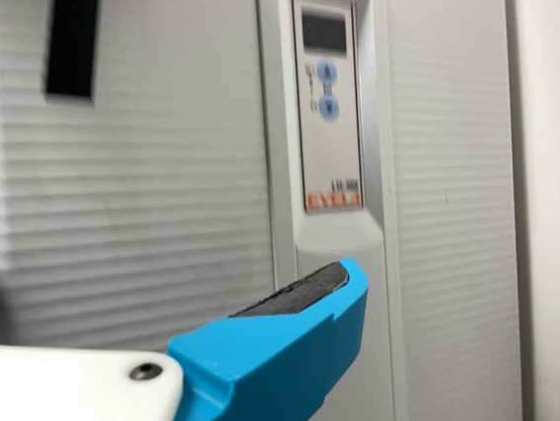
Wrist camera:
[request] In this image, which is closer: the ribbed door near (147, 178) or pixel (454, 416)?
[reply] the ribbed door near (147, 178)
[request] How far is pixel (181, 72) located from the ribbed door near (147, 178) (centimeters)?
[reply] roughly 3.9 cm
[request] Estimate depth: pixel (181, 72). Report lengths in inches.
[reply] roughly 6.3 in
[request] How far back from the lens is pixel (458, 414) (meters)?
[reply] roughly 0.200 m
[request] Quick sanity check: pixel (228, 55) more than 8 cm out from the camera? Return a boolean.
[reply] true
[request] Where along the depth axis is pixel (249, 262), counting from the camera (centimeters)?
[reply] roughly 16.9 cm
